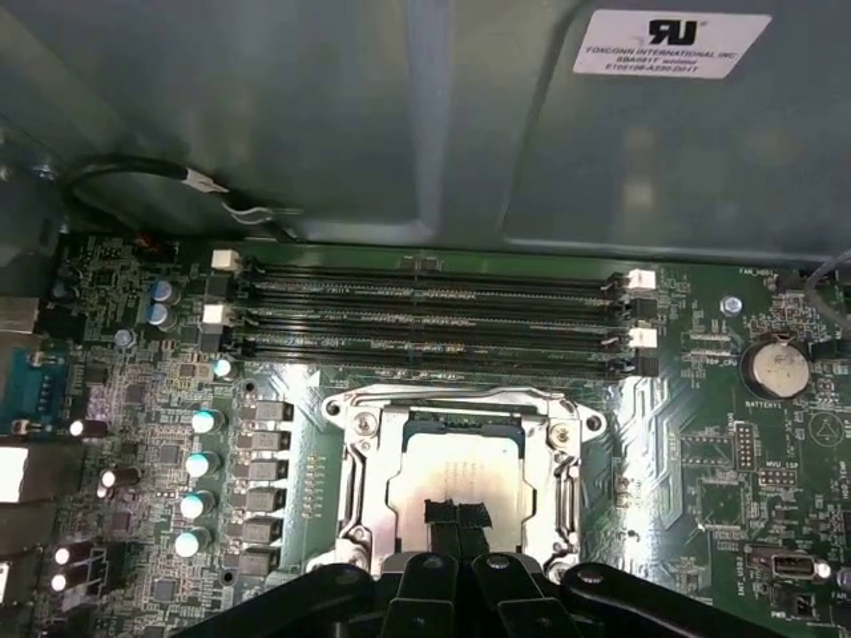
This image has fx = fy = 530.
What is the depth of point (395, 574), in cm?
11.2
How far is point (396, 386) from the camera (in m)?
0.195
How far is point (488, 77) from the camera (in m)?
0.109
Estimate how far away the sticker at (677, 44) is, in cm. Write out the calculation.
Real span: about 3.1 cm
Endpoints: (582, 41), (748, 47)
Apparent span = sqrt((748 - 582)^2 + (47 - 41)^2) = 166 px
Depth = focal length * real span / apparent span = 530 * 3.1 / 166 = 9.9 cm
